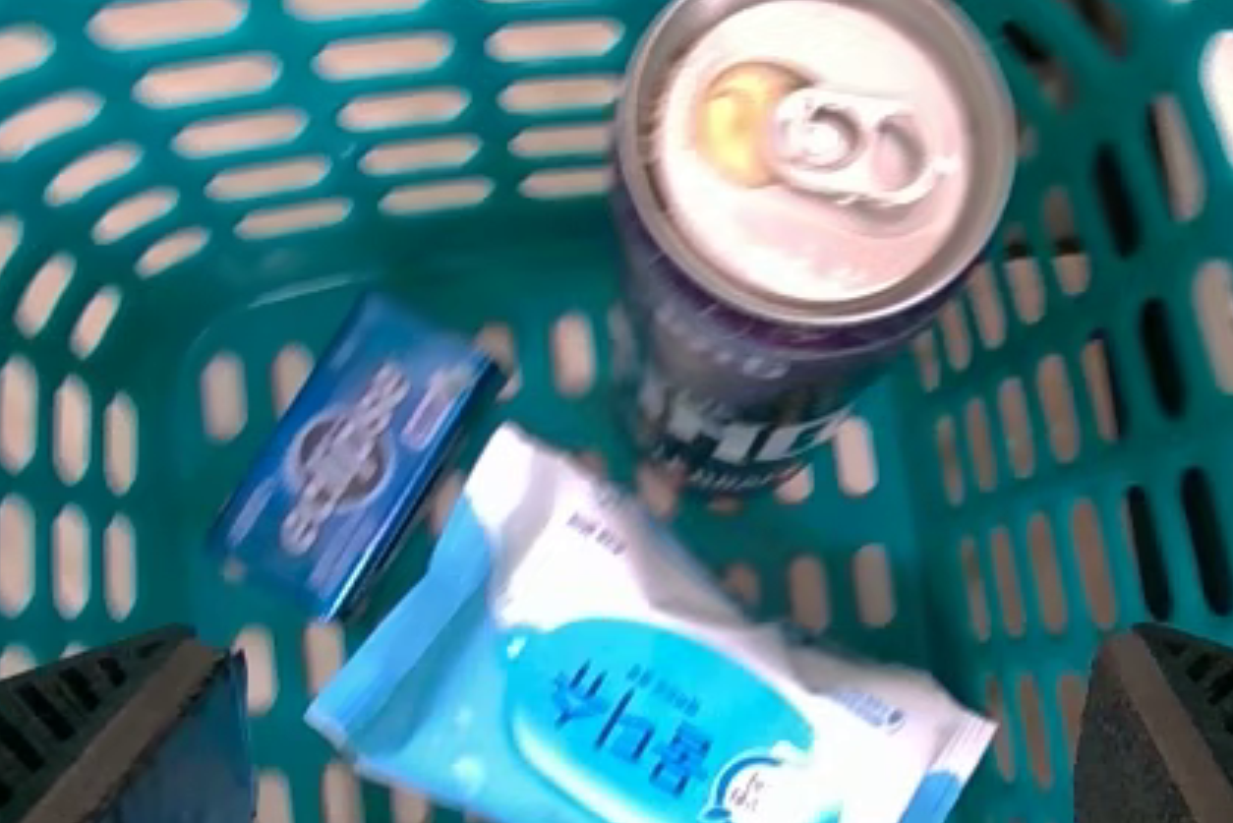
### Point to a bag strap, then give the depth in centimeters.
not in view

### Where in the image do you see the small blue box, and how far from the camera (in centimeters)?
(352, 452), 28cm

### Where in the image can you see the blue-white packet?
(685, 724)

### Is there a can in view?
yes

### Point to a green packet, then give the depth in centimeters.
green packet not found

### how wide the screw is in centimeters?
screw not found

